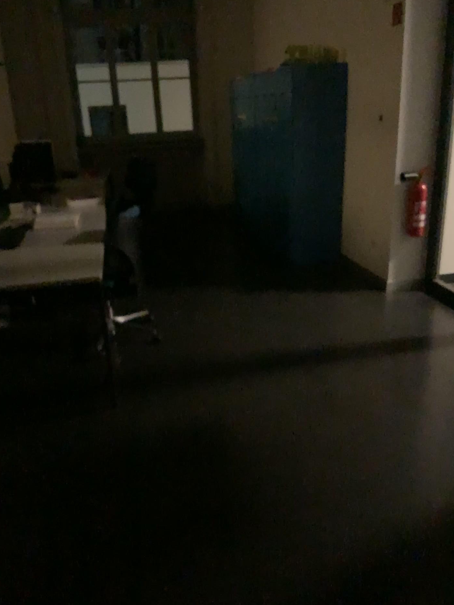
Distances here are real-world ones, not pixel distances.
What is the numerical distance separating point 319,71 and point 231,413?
3213mm

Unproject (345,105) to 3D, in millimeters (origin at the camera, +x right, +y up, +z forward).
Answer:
(1023, 1700, 4474)

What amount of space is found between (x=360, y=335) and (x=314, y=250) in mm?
1682

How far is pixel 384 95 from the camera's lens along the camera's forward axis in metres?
3.88

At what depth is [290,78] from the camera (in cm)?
475

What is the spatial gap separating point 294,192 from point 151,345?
2.23 m

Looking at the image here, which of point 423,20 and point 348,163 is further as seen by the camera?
point 348,163

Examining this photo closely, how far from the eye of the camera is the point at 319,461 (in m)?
2.27

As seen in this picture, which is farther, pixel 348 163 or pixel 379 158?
pixel 348 163

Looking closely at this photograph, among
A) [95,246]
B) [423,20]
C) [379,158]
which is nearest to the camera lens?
[95,246]

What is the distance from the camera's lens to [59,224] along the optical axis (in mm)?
3684

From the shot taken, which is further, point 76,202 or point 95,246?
point 76,202

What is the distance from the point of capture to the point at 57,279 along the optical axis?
2573 mm

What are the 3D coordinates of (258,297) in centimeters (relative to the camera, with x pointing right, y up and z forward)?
(25, 4, 423)

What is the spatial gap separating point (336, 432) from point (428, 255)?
7.39 feet

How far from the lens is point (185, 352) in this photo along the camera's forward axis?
11.0 feet

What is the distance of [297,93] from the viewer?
15.3 feet

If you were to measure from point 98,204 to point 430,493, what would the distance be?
3.08 metres

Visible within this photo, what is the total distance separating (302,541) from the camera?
187 cm

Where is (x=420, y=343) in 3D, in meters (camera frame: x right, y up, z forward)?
(1.22, -0.26, 3.29)

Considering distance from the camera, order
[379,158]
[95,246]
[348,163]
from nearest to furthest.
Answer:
1. [95,246]
2. [379,158]
3. [348,163]

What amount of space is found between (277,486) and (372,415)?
2.29 ft

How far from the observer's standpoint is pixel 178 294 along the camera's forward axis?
14.3ft
